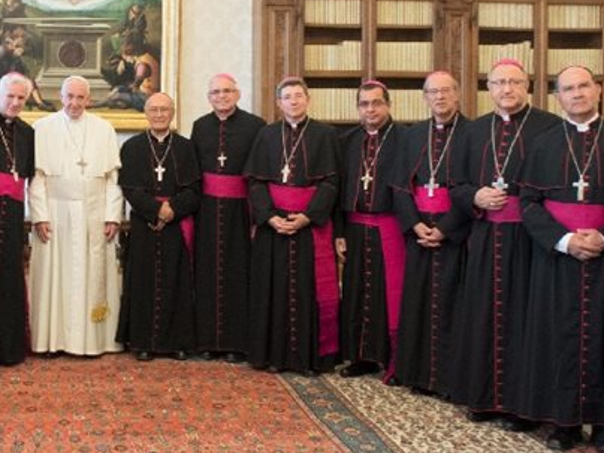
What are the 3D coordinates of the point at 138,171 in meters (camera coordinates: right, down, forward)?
(-1.21, -0.40, 7.08)

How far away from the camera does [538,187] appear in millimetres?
5516

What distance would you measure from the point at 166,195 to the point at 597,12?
4.21 metres

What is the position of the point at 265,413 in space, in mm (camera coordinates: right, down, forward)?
(-232, 1058, 5713)

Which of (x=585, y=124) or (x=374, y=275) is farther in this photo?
(x=374, y=275)

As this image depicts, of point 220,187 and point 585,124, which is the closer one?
point 585,124

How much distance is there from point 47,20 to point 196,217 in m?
2.27

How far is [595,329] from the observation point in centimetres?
544

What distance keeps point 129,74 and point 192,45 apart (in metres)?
0.61

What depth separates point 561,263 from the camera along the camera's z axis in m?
5.50

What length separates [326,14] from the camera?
27.2 ft

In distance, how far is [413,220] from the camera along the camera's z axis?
6.42 m

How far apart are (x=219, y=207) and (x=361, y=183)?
1037 millimetres

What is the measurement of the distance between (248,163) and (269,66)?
60.3 inches

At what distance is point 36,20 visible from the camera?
7.89 m

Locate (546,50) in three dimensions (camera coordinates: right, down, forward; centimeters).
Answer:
(202, -152, 875)

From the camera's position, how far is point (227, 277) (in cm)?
709

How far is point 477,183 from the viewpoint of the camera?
19.8ft

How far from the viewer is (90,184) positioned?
23.1ft

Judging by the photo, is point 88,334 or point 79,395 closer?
point 79,395

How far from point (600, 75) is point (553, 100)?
465 millimetres
